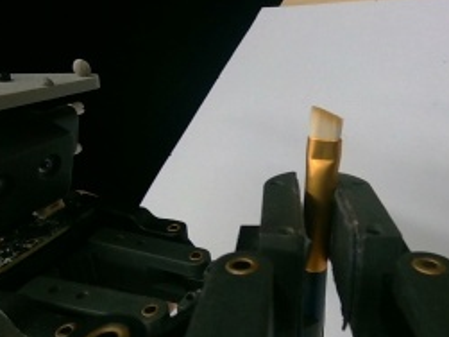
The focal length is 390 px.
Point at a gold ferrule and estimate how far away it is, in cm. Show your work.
Pixel: (324, 149)
Opposite edges: (315, 272), (324, 141)
Size in the image = sqrt((324 - 315)^2 + (272 - 141)^2) = 131 px
Physical size ≈ 3.2 cm
Depth = focal length * physical size / size in the image = 390 * 3.2 / 131 = 9.5 cm
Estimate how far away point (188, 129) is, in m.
0.528
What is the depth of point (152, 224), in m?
0.155
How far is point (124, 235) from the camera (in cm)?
14.6
